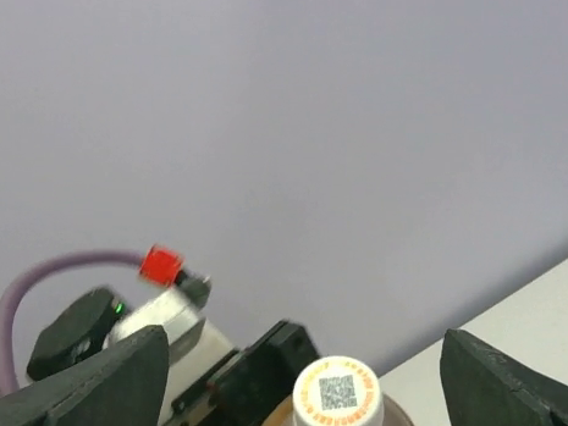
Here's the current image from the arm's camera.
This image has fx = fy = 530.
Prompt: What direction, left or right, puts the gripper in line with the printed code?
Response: right

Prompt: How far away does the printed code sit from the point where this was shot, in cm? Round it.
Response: 18 centimetres

